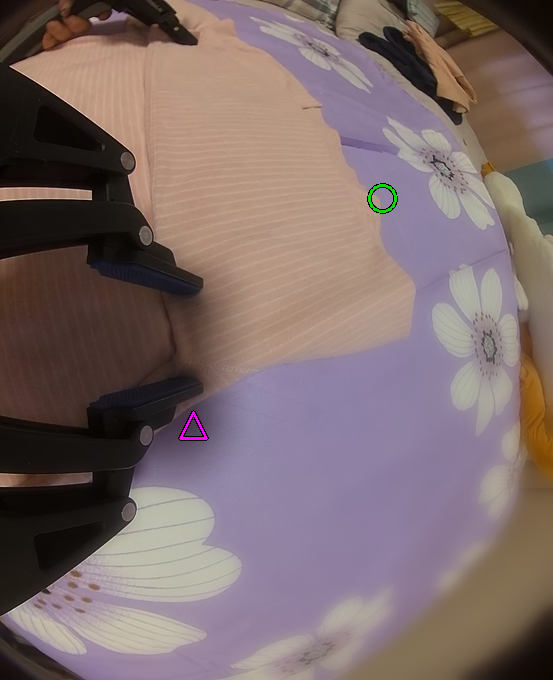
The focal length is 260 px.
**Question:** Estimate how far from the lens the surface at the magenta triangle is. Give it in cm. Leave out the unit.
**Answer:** 11.3

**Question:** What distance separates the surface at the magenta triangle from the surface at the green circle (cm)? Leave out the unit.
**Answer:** 25.1

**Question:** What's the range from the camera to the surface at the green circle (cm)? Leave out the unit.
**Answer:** 20.9

